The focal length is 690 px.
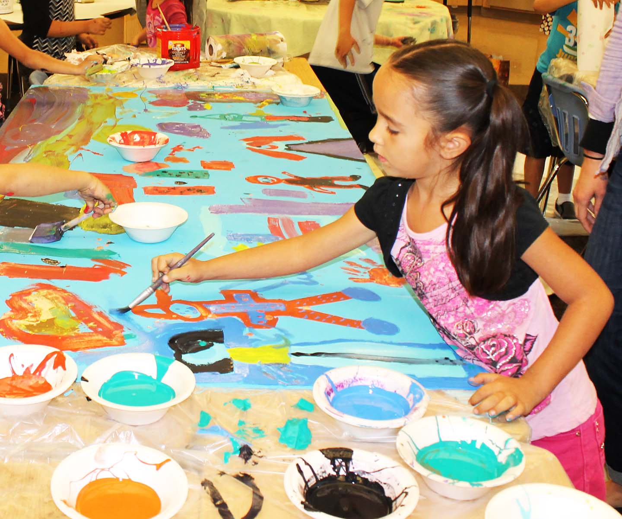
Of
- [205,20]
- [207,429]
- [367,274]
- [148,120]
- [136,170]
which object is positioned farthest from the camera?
[205,20]

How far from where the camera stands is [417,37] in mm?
4480

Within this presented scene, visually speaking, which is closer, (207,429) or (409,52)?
(207,429)

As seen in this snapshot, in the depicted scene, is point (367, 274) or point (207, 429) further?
point (367, 274)

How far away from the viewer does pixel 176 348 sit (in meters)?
1.24

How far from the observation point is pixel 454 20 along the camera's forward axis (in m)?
5.49

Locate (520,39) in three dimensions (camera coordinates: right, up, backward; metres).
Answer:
(2.57, 2.70, -8.42)

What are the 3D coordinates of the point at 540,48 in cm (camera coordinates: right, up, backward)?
(268, 247, -802)

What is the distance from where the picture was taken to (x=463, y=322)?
1.35 m

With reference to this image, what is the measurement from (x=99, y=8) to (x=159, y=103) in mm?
2374

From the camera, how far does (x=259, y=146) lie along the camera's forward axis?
232 cm

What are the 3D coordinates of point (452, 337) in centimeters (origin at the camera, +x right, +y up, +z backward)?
(28, -15, -134)

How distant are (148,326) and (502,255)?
0.67m

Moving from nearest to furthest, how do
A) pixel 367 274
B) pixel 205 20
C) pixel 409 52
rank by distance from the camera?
pixel 409 52, pixel 367 274, pixel 205 20

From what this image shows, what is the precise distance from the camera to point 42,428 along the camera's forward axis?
971mm

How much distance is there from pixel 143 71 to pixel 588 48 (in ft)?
6.00

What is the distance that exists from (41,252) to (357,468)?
3.19 feet

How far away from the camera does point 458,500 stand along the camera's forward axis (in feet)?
2.91

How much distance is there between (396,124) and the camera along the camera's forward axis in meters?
1.25

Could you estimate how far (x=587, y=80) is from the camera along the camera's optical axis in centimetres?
270

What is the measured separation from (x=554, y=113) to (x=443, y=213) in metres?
1.90

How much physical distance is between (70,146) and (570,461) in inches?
67.4

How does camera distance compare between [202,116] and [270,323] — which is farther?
[202,116]
